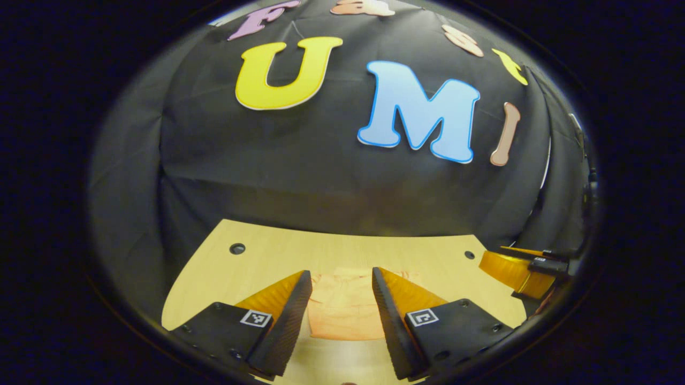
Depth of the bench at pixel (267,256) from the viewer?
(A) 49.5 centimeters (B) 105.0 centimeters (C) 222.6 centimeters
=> (A)
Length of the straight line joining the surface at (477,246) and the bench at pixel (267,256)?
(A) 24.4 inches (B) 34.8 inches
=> (B)
